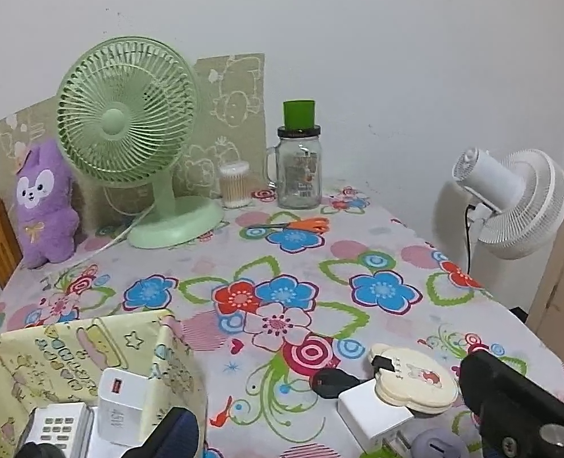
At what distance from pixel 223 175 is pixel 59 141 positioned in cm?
30.1

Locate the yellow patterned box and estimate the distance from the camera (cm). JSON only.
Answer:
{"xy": [175, 370], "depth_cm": 19.7}

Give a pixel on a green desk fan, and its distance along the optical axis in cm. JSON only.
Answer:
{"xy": [129, 125], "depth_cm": 41.0}

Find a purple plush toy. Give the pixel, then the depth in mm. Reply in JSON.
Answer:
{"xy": [44, 205], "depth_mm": 511}

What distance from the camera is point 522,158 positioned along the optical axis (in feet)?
2.28

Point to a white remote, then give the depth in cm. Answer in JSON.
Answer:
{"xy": [56, 429], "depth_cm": 20.6}

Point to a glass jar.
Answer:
(298, 171)

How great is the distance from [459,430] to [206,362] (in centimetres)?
23.2

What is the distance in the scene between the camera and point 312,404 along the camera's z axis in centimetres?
25.3

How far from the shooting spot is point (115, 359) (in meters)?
0.23

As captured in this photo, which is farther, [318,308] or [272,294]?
[272,294]

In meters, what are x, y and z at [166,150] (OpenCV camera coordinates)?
(-0.158, -0.112, 0.452)

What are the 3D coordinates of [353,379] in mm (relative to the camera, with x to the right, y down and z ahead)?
(59, 125, 268)

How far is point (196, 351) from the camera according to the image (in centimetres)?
31.8

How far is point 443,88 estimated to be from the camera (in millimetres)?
732

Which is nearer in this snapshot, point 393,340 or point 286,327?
point 393,340

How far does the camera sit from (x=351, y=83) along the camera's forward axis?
0.69 metres

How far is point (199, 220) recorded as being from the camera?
56.3 cm

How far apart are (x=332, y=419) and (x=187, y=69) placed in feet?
1.41

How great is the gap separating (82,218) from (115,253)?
17.9 cm

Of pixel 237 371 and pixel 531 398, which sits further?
pixel 237 371

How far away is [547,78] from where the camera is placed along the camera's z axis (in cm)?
76.8
